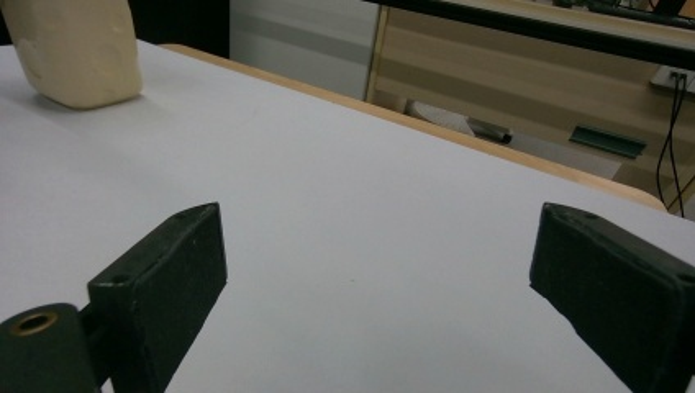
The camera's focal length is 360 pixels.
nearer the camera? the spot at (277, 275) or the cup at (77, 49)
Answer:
The spot at (277, 275).
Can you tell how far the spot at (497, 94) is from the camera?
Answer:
Approx. 131.4 centimetres.
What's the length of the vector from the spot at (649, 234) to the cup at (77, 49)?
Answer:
Approx. 52.2 centimetres.
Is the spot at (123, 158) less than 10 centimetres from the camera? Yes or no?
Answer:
No.
